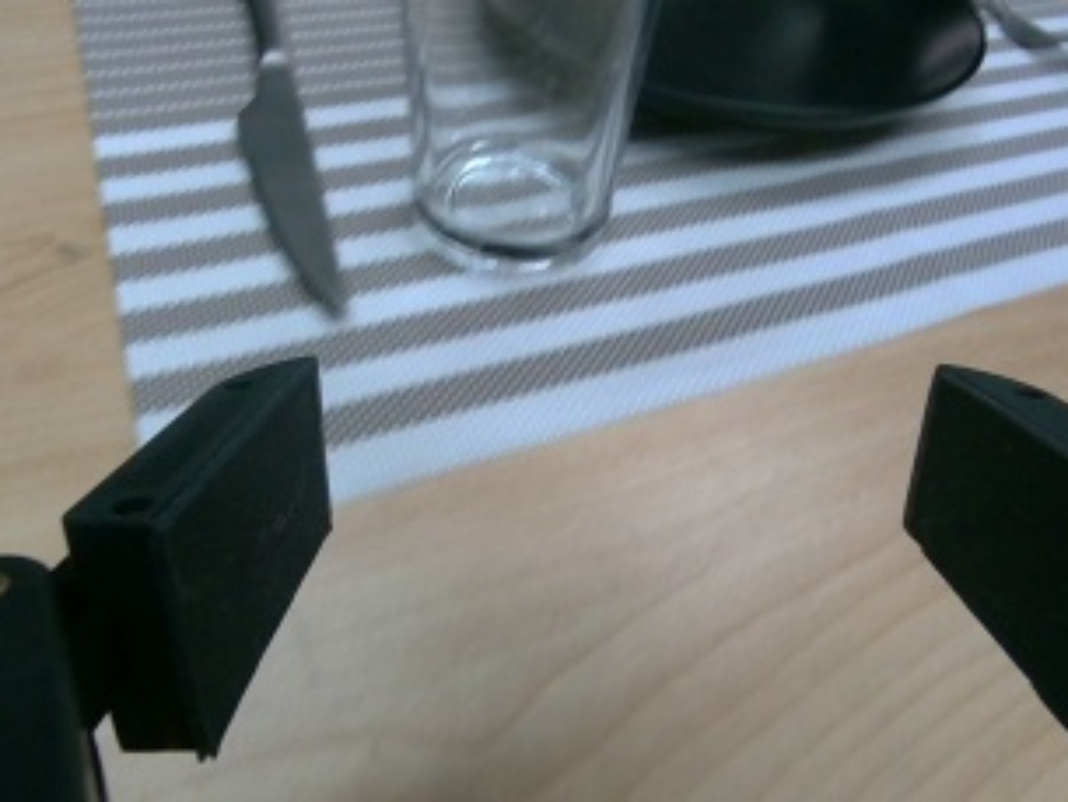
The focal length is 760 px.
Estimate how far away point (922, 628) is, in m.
0.160
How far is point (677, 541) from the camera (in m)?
0.167
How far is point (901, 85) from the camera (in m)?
0.279
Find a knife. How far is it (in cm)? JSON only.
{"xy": [285, 159], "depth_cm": 22.9}
